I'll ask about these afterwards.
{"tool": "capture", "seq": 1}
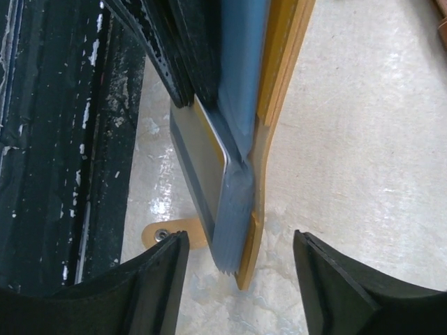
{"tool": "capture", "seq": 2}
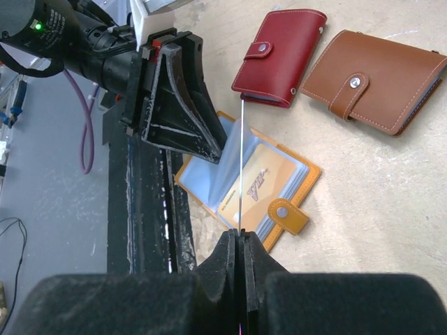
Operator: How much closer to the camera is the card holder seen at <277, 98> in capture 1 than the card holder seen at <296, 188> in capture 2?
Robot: 202 mm
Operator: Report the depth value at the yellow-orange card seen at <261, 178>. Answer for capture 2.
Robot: 299 mm
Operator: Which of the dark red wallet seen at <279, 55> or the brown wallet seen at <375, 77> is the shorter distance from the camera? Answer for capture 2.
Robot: the brown wallet
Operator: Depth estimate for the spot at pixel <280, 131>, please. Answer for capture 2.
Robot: 318 mm
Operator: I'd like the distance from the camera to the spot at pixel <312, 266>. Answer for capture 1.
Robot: 114 mm
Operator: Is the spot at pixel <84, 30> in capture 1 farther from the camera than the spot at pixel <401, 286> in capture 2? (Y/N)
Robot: Y
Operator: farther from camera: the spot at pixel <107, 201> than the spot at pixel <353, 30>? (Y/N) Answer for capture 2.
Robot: Y
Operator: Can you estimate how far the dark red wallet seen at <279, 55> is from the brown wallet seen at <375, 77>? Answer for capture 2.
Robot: 110 mm
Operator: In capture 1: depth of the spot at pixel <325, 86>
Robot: 202 mm
